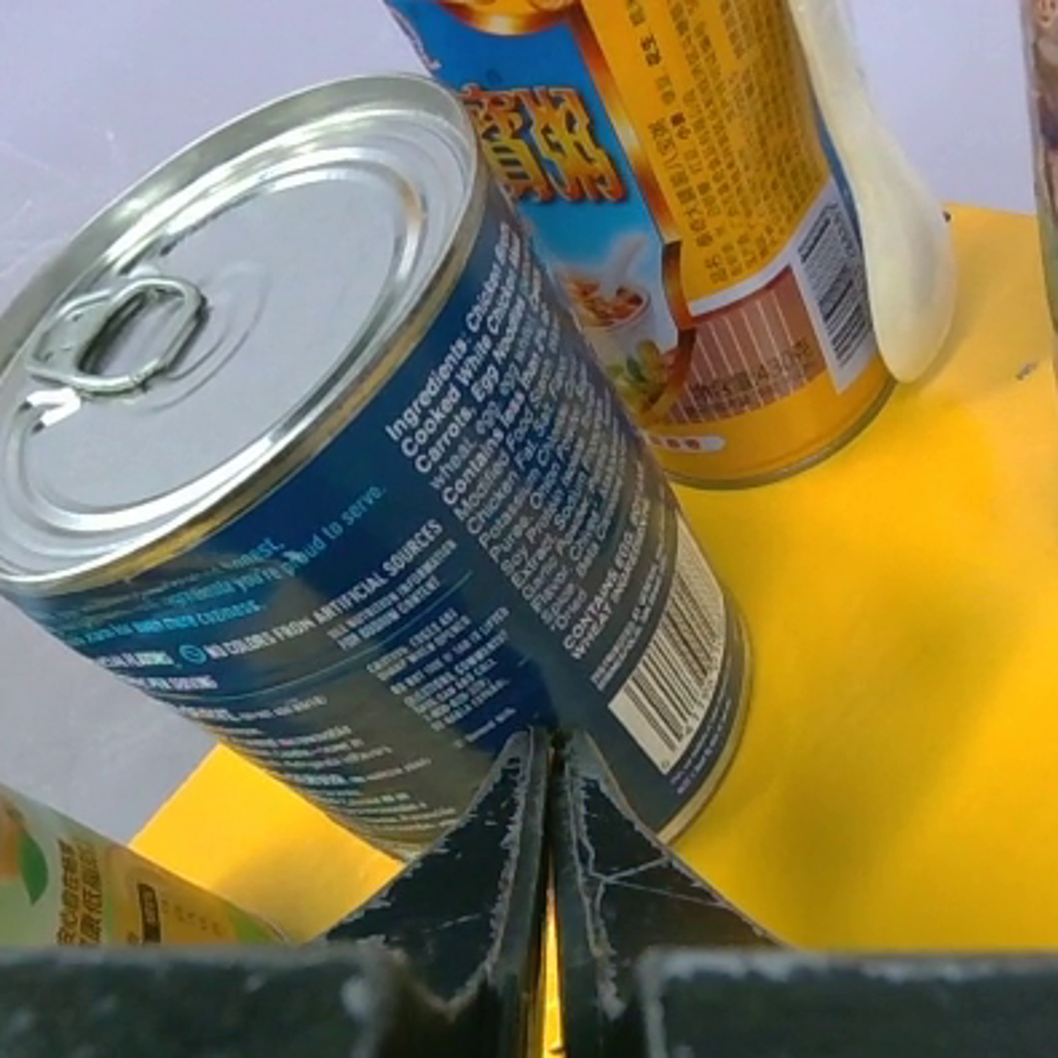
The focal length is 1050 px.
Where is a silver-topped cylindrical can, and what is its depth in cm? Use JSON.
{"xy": [290, 448], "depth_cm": 10.7}
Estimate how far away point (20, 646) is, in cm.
55.4
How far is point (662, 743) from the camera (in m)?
0.169
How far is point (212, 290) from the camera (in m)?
0.133
